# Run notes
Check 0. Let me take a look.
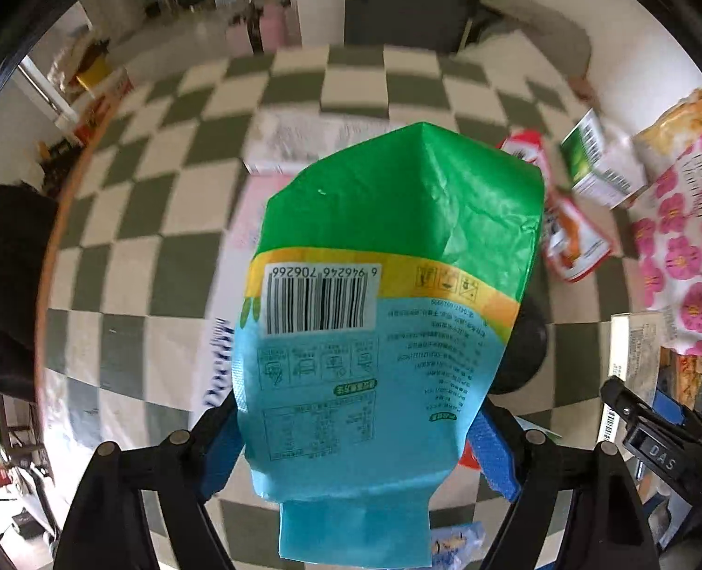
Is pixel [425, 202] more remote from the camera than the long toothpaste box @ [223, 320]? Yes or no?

no

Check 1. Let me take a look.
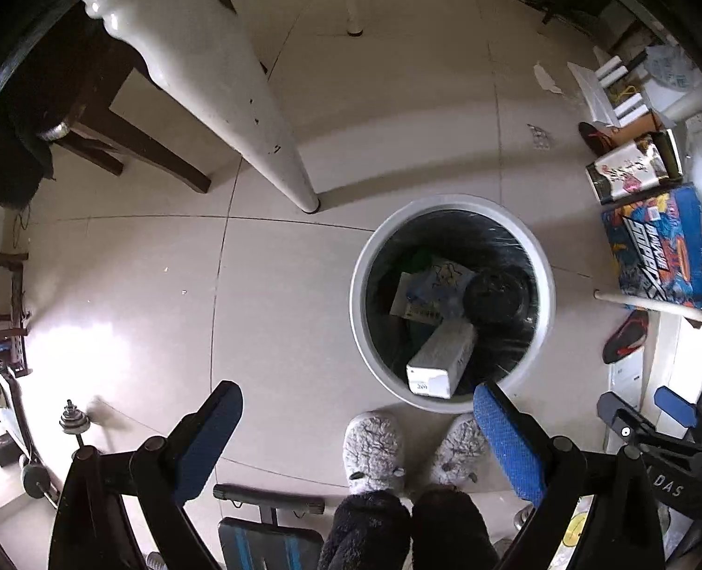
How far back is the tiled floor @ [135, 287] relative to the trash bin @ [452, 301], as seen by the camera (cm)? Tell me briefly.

Roughly 20 centimetres farther from the camera.

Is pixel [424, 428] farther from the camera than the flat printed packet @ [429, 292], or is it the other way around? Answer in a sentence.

Pixel [424, 428] is further away.

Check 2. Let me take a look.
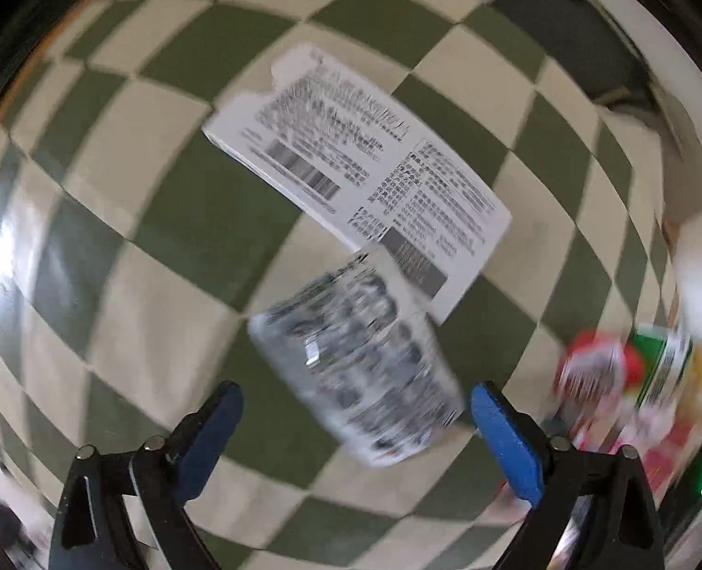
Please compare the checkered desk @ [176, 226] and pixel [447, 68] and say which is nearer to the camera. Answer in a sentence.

The checkered desk @ [176, 226] sits closer.

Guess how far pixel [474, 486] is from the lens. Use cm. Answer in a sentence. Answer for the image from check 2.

It's roughly 24 centimetres from the lens.

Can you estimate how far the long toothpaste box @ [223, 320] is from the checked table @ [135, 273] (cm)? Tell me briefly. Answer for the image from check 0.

Roughly 15 centimetres.

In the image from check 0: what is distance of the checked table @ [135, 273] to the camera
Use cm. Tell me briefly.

28 centimetres, roughly.

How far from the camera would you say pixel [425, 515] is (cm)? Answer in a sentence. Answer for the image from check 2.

I'd say 23 centimetres.

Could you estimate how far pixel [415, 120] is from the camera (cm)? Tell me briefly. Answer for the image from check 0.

Roughly 32 centimetres from the viewpoint.

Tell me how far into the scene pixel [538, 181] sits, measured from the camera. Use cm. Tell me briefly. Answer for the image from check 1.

Roughly 56 centimetres.

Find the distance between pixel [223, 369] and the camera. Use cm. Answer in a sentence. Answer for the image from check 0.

Its depth is about 25 centimetres.

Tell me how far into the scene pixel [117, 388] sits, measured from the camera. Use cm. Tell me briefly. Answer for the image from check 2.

Roughly 16 centimetres from the viewpoint.

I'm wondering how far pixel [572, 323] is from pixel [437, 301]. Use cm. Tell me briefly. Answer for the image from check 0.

Around 30 centimetres, point to point.

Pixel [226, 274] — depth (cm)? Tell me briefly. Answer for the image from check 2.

Estimated at 18 centimetres.

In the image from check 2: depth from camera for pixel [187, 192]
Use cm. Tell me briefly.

Maybe 17 centimetres.

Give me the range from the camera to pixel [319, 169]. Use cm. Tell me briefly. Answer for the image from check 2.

Roughly 19 centimetres from the viewpoint.

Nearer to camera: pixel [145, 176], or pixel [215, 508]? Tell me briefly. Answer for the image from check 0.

Looks like pixel [215, 508].

